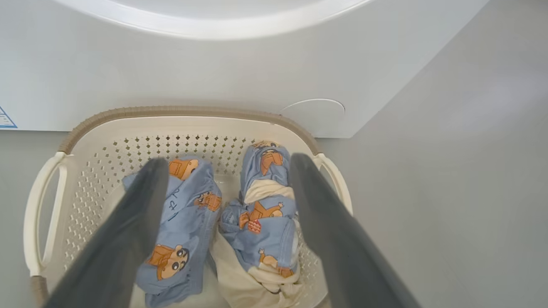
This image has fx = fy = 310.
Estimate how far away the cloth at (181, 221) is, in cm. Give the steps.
Physical size ≈ 16.9 cm
Endpoints: (163, 306), (196, 158)
Apparent size = √((196 − 163)² + (306 − 158)²) = 152 px
Distance = focal length × physical size / apparent size = 310 × 16.9 / 152 = 34.5 cm
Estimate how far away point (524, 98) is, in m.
0.757
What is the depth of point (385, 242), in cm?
46.6
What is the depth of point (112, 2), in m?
0.275
